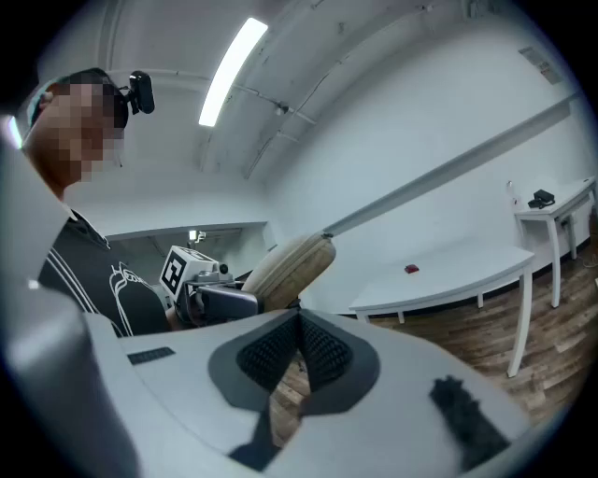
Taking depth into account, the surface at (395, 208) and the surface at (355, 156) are 0.76 m apart.
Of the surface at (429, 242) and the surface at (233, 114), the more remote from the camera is the surface at (233, 114).
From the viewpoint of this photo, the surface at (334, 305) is 2.10 m away.
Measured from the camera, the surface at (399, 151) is 1.13 m away.
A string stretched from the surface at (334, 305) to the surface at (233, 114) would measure 3.18 m.
